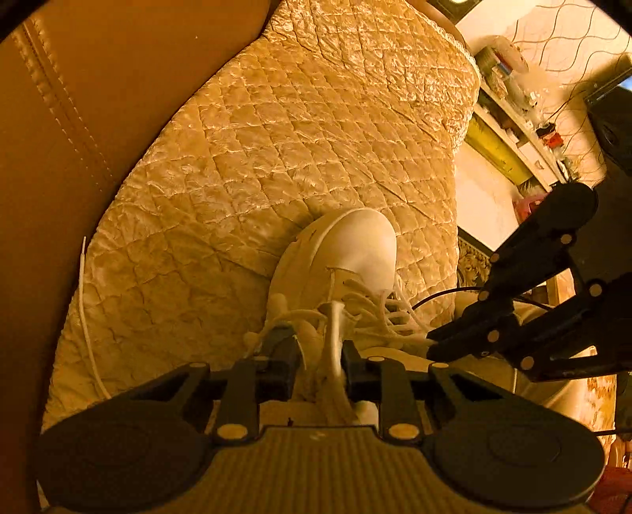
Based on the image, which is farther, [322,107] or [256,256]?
[322,107]

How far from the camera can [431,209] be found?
46.3 centimetres

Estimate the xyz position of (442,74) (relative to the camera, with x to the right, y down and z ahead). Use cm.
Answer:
(28.8, -46.6, 51.4)

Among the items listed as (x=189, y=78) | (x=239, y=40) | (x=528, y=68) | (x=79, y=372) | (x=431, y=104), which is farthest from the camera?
(x=528, y=68)

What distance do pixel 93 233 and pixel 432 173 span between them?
1.791ft

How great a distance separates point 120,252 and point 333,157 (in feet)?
0.998

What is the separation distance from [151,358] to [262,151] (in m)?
0.275

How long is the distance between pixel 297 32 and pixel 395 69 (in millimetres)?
226

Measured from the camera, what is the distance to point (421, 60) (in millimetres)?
492

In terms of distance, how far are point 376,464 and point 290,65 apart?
57.3cm

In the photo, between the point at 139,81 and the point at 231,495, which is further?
the point at 139,81

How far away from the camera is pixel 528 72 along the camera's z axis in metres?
1.026

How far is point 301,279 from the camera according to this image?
10.37 inches

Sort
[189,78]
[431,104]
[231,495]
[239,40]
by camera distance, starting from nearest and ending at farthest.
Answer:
[231,495] < [189,78] < [239,40] < [431,104]

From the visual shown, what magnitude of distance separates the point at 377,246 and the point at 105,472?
287 mm

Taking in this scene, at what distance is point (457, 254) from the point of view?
1.621 feet

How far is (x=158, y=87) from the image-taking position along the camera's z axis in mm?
249

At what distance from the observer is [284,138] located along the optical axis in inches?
14.51

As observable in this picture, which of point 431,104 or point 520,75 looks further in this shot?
point 520,75

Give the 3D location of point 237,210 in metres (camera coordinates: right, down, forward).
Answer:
(-0.089, -0.072, 0.310)

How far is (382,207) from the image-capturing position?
412mm

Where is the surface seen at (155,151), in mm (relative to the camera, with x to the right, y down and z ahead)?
(-185, -141, 272)

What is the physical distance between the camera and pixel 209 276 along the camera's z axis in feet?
0.913
